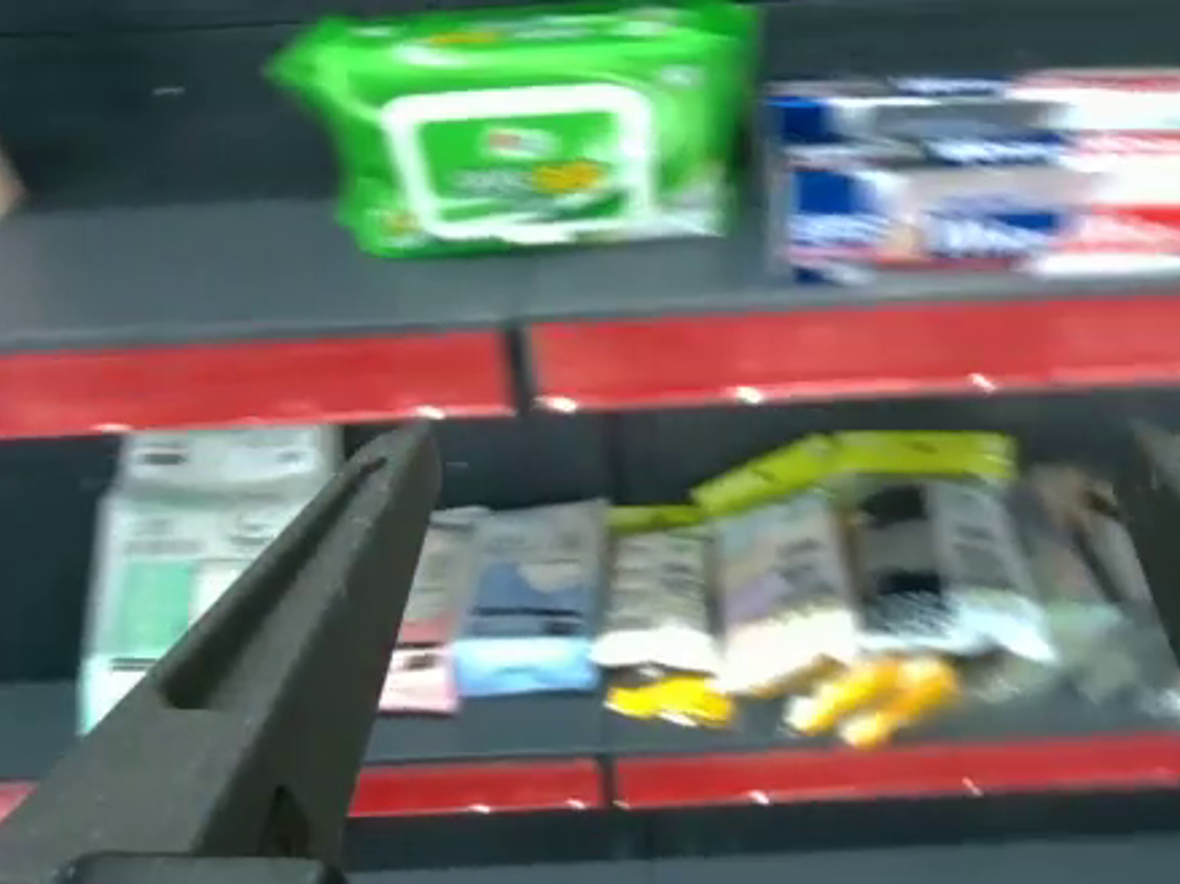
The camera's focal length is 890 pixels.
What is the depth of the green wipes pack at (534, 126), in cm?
41.3
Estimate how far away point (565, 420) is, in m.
0.799
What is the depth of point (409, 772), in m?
0.701
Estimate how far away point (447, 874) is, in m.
0.989
